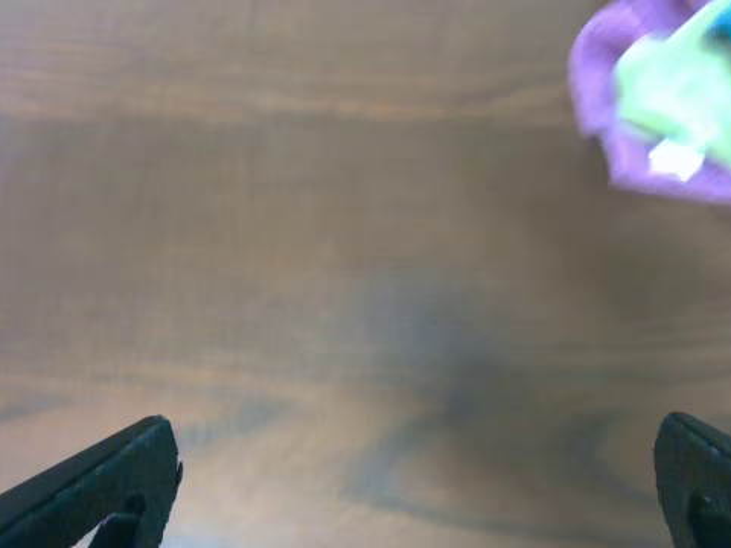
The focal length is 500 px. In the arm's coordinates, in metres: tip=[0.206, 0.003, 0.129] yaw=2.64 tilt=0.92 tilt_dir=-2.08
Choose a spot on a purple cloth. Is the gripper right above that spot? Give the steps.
Purple cloth: at (603, 32)
Where the gripper would land: (403, 499)
Offset right in the picture ≈ 0.120 m
Offset up in the picture ≈ 0.263 m
Picture right, in the arm's axes = (cos(yaw), sin(yaw)) = (cos(2.64), sin(2.64)) = (-0.877, 0.481)
Picture up, in the arm's axes = (-sin(yaw), cos(yaw)) = (-0.481, -0.877)
Move = offset right × picture right + offset up × picture up = 0.120 × (-0.877, 0.481) + 0.263 × (-0.481, -0.877) = (-0.232, -0.173) m
Goal = tip + move = (0.206, 0.003) + (-0.232, -0.173) = (-0.026, -0.170) m
Distance to move = √((-0.232)² + (-0.173)²) = 0.289 m
Lined up (within 0.02 m)? 0.289 ≥ 0.02, so no
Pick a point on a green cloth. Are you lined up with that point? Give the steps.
Green cloth: at (695, 99)
Where the gripper would land: (403, 499)
Offset right in the picture ≈ 0.149 m
Offset up in the picture ≈ 0.188 m
Picture right, in the arm's axes = (cos(yaw), sin(yaw)) = (cos(2.64), sin(2.64)) = (-0.877, 0.481)
Picture up, in the arm's axes = (-sin(yaw), cos(yaw)) = (-0.481, -0.877)
Move = offset right × picture right + offset up × picture up = 0.149 × (-0.877, 0.481) + 0.188 × (-0.481, -0.877) = (-0.221, -0.093) m
Goal = tip + move = (0.206, 0.003) + (-0.221, -0.093) = (-0.015, -0.090) m
Distance to move = √((-0.221)² + (-0.093)²) = 0.240 m
Lined up (within 0.02 m)? 0.240 ≥ 0.02, so no
